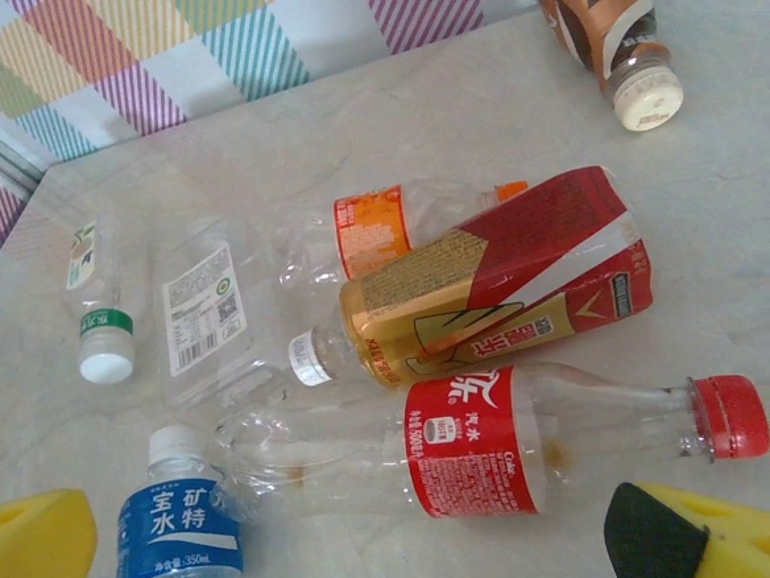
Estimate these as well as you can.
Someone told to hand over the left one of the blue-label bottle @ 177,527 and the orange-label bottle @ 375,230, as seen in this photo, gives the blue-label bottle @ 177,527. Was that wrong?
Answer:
no
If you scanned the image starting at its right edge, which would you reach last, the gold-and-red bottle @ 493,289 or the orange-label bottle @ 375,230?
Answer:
the orange-label bottle
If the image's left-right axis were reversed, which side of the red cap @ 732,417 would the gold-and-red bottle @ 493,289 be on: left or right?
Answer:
right
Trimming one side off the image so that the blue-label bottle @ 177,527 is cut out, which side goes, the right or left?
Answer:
left
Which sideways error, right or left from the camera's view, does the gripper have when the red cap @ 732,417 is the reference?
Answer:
left
